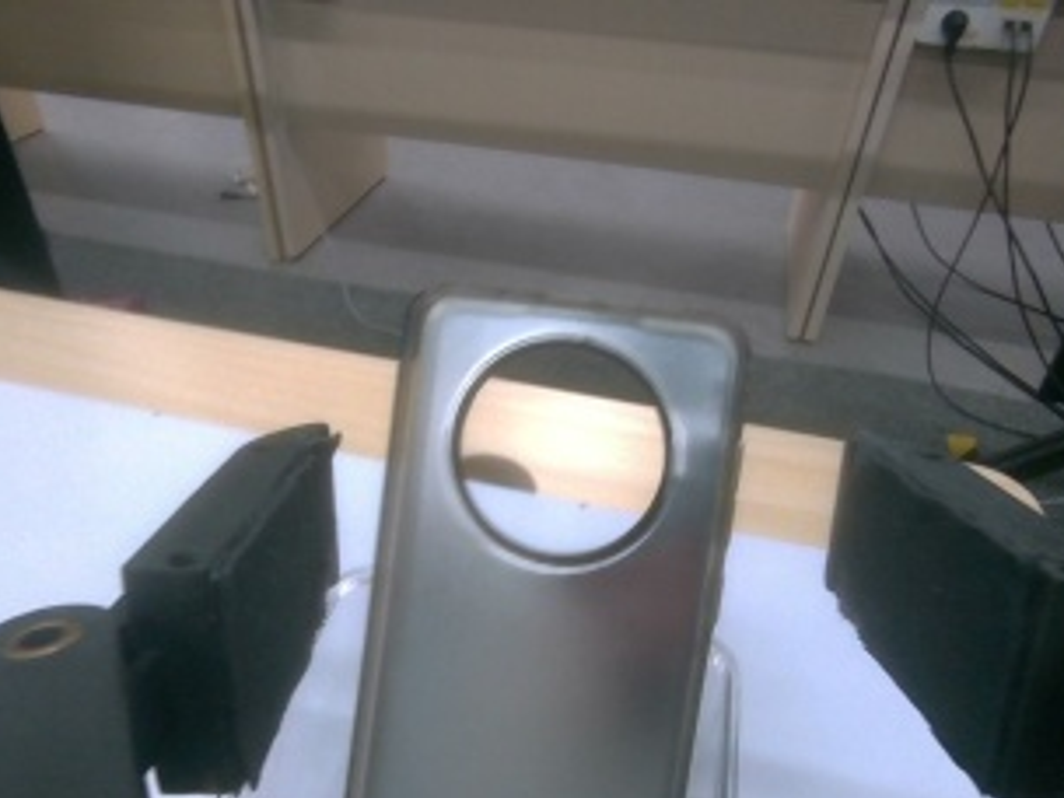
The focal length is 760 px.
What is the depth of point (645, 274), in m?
1.847
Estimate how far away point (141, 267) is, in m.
1.777
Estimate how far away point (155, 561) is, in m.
0.067
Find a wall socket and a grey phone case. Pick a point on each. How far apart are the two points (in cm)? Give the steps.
Wall socket: pixel (995, 43), depth ≈ 119.8 cm
Grey phone case: pixel (533, 673), depth ≈ 17.4 cm
Gap in the image plane ≈ 100.5 cm
Depth gap = 119.8 − 17.4 = 102.4 cm
Straight-line distance = √(gap in the image plane² + depth gap²) = √(100.5² + 102.4²) = 143.5 cm
